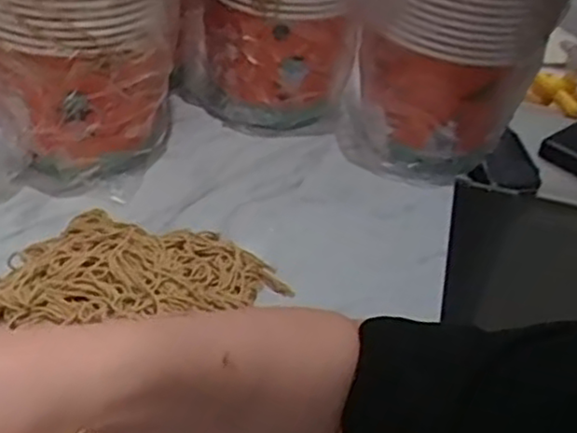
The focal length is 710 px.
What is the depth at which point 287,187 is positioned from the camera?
2.244 ft

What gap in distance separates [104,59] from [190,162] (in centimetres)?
16.0

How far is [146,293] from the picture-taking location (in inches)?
18.94

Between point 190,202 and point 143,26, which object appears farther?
point 190,202

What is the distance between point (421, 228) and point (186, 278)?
0.247 m

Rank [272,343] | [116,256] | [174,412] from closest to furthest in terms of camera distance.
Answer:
[174,412]
[272,343]
[116,256]

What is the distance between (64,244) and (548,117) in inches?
29.34

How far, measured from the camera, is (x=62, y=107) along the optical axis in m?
0.581

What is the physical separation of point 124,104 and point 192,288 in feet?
0.676

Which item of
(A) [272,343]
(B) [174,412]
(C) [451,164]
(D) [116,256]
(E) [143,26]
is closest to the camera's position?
(B) [174,412]

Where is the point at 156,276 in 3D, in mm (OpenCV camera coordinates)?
(-92, 42, 491)

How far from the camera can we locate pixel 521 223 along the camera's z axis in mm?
854

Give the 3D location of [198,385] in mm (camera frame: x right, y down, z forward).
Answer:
(-39, 73, 307)

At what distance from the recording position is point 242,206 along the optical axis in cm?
65.4

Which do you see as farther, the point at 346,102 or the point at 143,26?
the point at 346,102

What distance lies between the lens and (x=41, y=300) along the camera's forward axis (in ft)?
1.506

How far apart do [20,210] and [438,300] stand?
0.364 m

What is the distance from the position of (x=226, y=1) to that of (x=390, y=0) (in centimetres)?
15.5

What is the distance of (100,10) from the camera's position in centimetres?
54.3

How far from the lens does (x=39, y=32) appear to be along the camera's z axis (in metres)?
0.543

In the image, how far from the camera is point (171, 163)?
695mm

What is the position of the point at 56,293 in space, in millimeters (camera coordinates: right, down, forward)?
(-151, 50, 461)

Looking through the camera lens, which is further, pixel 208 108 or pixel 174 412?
pixel 208 108
